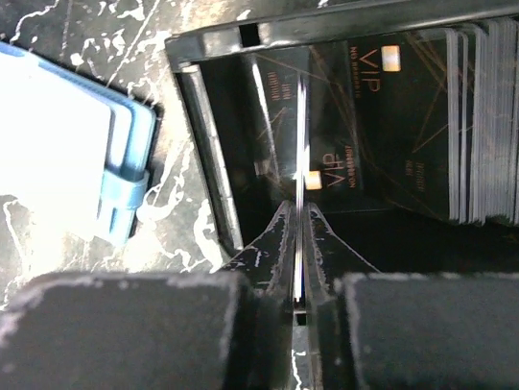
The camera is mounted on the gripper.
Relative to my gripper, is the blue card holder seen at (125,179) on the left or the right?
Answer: left
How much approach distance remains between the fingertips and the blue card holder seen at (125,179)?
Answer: 0.053 m
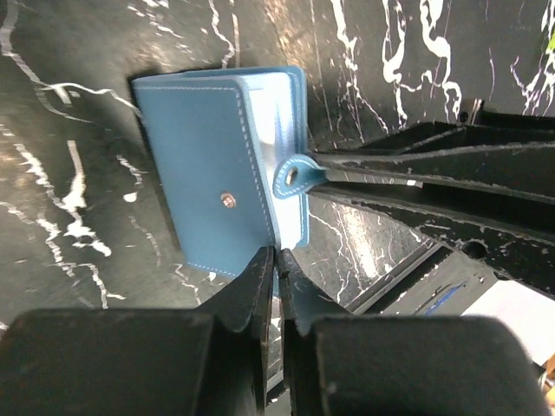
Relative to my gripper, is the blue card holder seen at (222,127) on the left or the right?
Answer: left
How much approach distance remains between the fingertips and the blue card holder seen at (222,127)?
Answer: 0.028 m
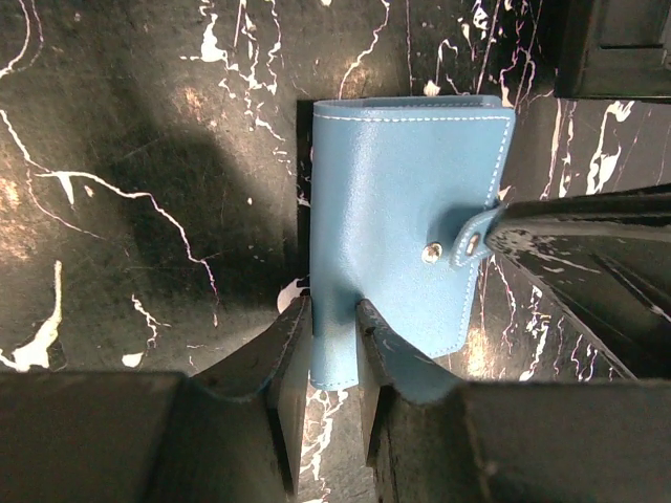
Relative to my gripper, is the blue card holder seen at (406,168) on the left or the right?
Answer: right
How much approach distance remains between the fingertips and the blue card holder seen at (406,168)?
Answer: 0.022 m
